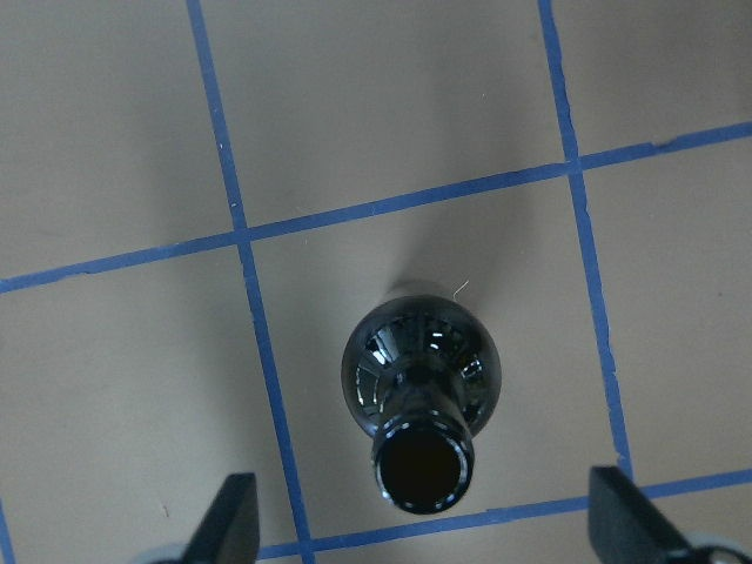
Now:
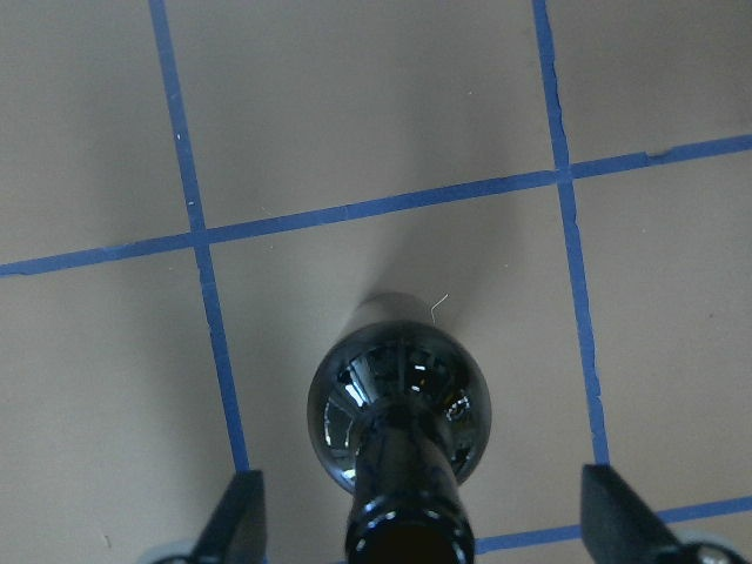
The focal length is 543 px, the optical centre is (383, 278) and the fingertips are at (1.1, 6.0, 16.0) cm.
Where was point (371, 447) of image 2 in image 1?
[395, 399]
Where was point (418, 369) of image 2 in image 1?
[436, 336]
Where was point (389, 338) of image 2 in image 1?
[410, 310]
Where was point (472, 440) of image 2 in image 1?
[484, 397]
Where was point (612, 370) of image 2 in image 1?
[626, 348]
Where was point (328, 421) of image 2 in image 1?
[359, 384]
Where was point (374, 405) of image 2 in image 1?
[395, 363]
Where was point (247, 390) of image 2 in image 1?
[287, 371]
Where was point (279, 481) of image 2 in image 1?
[318, 450]
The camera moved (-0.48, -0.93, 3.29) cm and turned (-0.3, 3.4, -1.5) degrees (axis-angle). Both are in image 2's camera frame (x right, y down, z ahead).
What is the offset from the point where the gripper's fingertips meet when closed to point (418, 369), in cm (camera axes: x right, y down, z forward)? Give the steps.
Match in image 1: (436, 336)
Lens distortion: small
With the camera's turn undone = (436, 336) rotated by (0.3, -3.4, 1.5) degrees = (402, 334)
Disparity in y = 334 - 369 = -35 px
Pixels from centre = 334 - 278 = 56 px
Depth = (focal length × move down - pixels from centre × move ahead) / disparity = (543 × (-0.93) - 56 × 3.29) / (-35) = (-504.99 - 184.24) / (-35) = -689.23 / (-35) = 19.7 cm
Right of the camera = (x - centre x) × depth / focal length = (418 - 383) × 19.7 / 543 = 1.3 cm
Down from the camera = (y - centre y) × depth / focal length = (369 - 278) × 19.7 / 543 = 3.3 cm
Offset = (right, down, depth) - fingertips = (1.3, 3.3, 19.7) - (1.1, 6.0, 16.0) = (0.2, -2.7, 3.7) cm
Between the fingers? no
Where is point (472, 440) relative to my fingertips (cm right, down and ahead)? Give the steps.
Match in image 1: (484, 397)
Lens distortion: small
With the camera's turn undone = (484, 397) rotated by (0.3, -3.4, 1.5) degrees = (448, 395)
Disparity in y = 395 - 440 = -45 px
Pixels from centre = 395 - 278 = 117 px
Depth = (focal length × move down - pixels from centre × move ahead) / disparity = (543 × (-0.93) - 117 × 3.29) / (-45) = (-504.99 - 384.93) / (-45) = -889.92 / (-45) = 19.8 cm
Right of the camera = (x - centre x) × depth / focal length = (472 - 383) × 19.8 / 543 = 3.2 cm
Down from the camera = (y - centre y) × depth / focal length = (440 - 278) × 19.8 / 543 = 5.9 cm
Offset = (right, down, depth) - fingertips = (3.2, 5.9, 19.8) - (1.1, 6.0, 16.0) = (2.1, -0.1, 3.8) cm
Between the fingers? no
